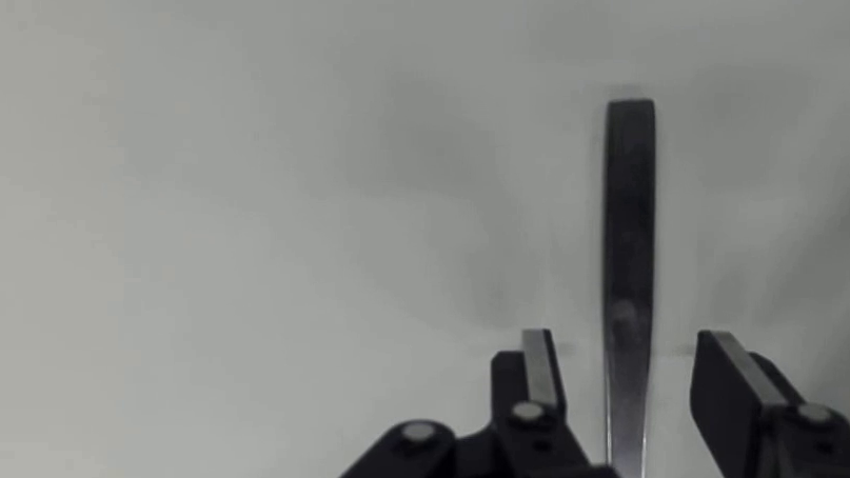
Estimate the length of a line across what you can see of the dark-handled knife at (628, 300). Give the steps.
Physical size ≈ 1.2 cm
Endpoints: (602, 300), (655, 300)
Apparent size = 655 - 602 = 53 px
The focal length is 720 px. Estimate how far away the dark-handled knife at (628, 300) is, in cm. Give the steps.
Depth = focal length × physical size / apparent size = 720 × 1.2 / 53 = 16.3 cm
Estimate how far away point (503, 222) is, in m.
0.165
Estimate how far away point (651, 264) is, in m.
0.166
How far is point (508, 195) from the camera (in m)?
0.163
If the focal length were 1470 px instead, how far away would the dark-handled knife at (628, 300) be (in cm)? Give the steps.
Depth = focal length × physical size / apparent size = 1470 × 1.2 / 53 = 33.3 cm
